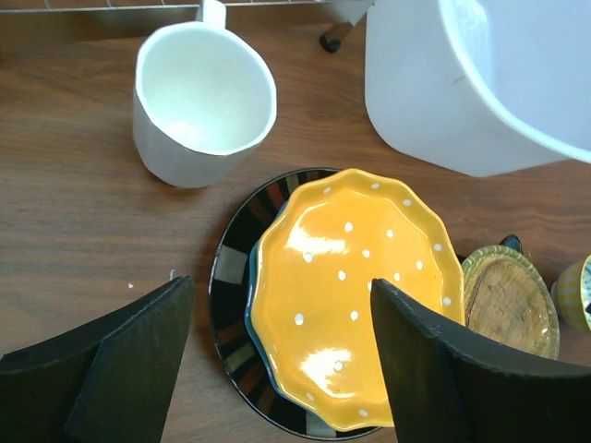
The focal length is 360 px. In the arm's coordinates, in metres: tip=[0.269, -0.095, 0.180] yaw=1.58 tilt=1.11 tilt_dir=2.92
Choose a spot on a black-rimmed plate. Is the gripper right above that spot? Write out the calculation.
Black-rimmed plate: pixel (238, 354)
Spot straight below the gripper: (214, 292)
Gap right in the picture ~ 0.020 m
Gap up in the picture ~ -0.044 m
Picture right, in the arm's axes = (cos(yaw), sin(yaw)) = (cos(1.58), sin(1.58)) = (-0.009, 1.000)
Picture up, in the arm's axes = (-sin(yaw), cos(yaw)) = (-1.000, -0.009)
Move = gap right * picture right + gap up * picture up = 0.020 * (-0.009, 1.000) + (-0.044) * (-1.000, -0.009) = (0.044, 0.020) m
New position = tip + move = (0.269, -0.095) + (0.044, 0.020) = (0.313, -0.075) m
Distance to move = sqrt(0.044**2 + 0.020**2) = 0.048 m
Lined up (within 0.02 m)? 0.048 >= 0.02, so no
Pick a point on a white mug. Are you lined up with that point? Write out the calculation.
White mug: pixel (204, 91)
Spot straight below the gripper: (214, 292)
Gap right in the picture ~ -0.023 m
Gap up in the picture ~ 0.134 m
Picture right, in the arm's axes = (cos(yaw), sin(yaw)) = (cos(1.58), sin(1.58)) = (-0.009, 1.000)
Picture up, in the arm's axes = (-sin(yaw), cos(yaw)) = (-1.000, -0.009)
Move = gap right * picture right + gap up * picture up = -0.023 * (-0.009, 1.000) + 0.134 * (-1.000, -0.009) = (-0.134, -0.024) m
New position = tip + move = (0.269, -0.095) + (-0.134, -0.024) = (0.135, -0.119) m
Distance to move = sqrt((-0.134)**2 + (-0.024)**2) = 0.136 m
Lined up (within 0.02 m)? 0.136 >= 0.02, so no
